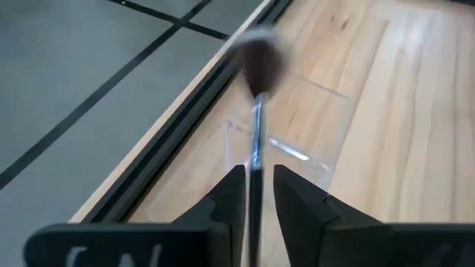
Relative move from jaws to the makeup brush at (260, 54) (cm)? 0.0 centimetres to the left, 5.3 centimetres up and 2.5 centimetres forward in the hand's frame.
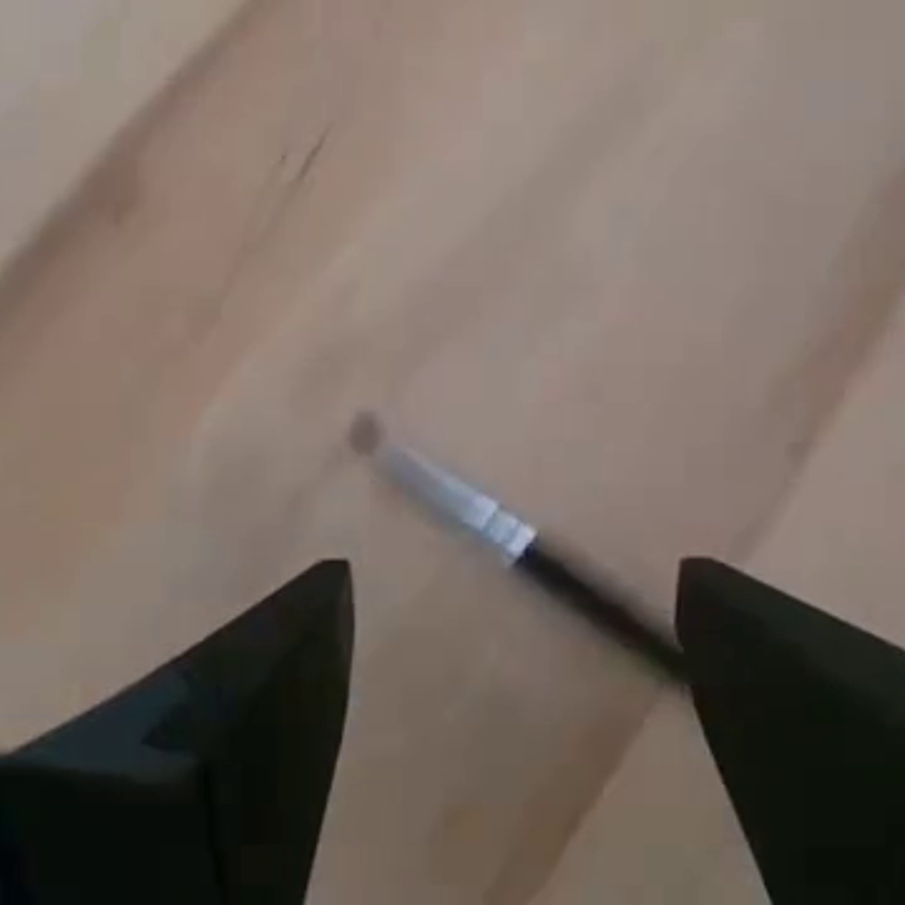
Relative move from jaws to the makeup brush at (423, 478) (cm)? 1.5 centimetres to the left, 0.0 centimetres up and 4.4 centimetres forward in the hand's frame.
